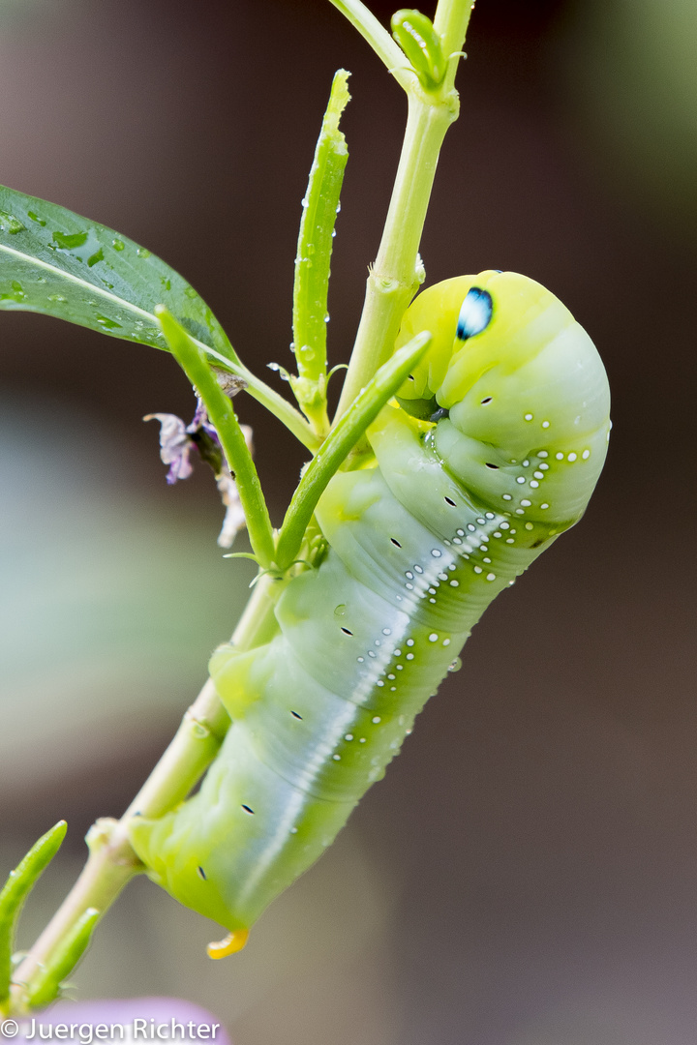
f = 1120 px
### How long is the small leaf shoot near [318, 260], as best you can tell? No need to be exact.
3 cm.

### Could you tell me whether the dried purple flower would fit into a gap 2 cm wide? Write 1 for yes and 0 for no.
1

